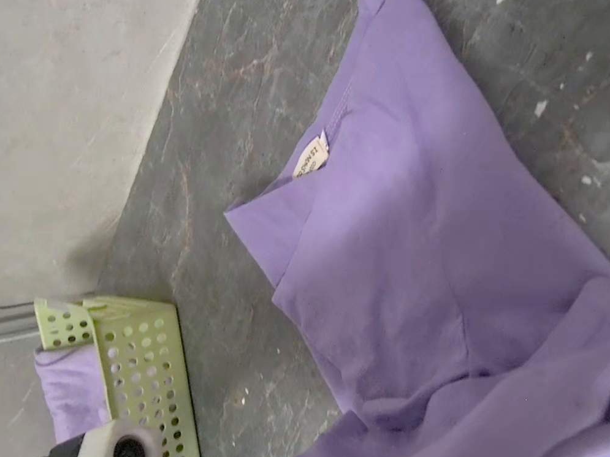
- Tell me by how much the point at <141, 139> is farther from the camera than the point at <259, 148>.
- approx. 160 mm
- Tell me by how much the pale green basket seen at <140, 375> is farther from the camera than the point at <364, 342>.
- approx. 187 mm
- Tell me by how much the point at <114, 403> is farther from the camera than the point at <452, 0>.
- approx. 208 mm
- What's the distance from my viewpoint to the point at <584, 261>?
- approx. 161 mm
- Tell me the distance between the camera and the point at <235, 336>.
- approx. 399 mm
- Measure the straight-line distance from the point at <584, 261> to the pale green basket seen at <140, 375>.
- approx. 420 mm
- Find the distance between the point at <114, 403> and the point at <141, 139>.
- approx. 259 mm
